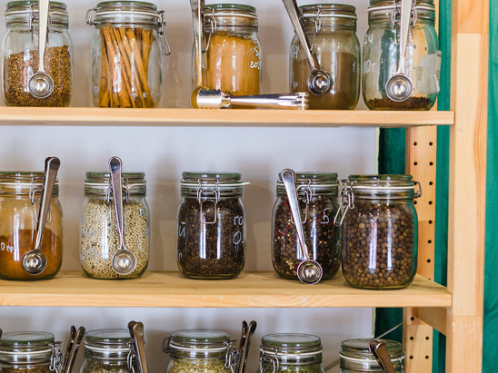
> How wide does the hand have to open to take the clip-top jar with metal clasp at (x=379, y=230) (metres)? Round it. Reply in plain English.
The clip-top jar with metal clasp at (x=379, y=230) is approximately 0.1 metres in width.
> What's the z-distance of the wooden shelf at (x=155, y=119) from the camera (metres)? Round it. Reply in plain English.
In this image, the depth of the wooden shelf at (x=155, y=119) is roughly 1.5 metres.
